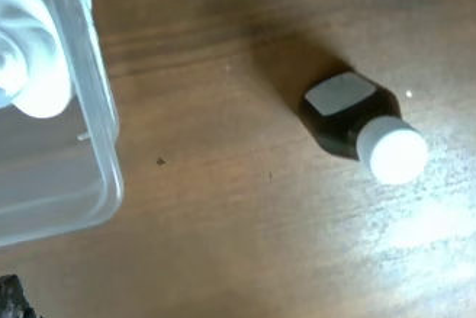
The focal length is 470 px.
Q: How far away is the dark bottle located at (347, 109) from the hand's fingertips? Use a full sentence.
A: Measured at the fingertips, my distance to the dark bottle located at (347, 109) is 18.5 cm.
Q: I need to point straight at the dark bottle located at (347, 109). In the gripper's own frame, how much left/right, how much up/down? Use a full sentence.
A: To line the gripper up with the dark bottle located at (347, 109) in its own frame, it should move 5.6 cm to the right and 2.9 cm down.
